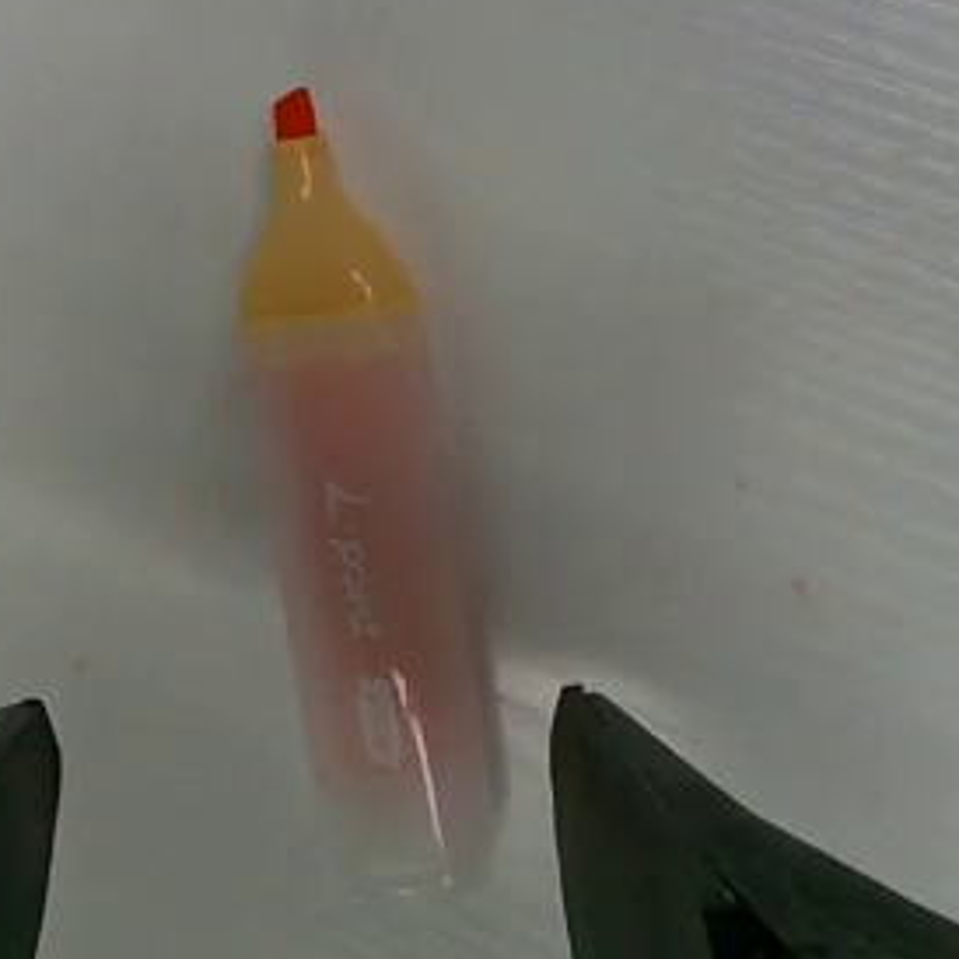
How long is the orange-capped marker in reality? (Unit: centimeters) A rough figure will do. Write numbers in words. eleven centimetres
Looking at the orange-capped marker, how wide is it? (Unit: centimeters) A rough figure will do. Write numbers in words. two centimetres
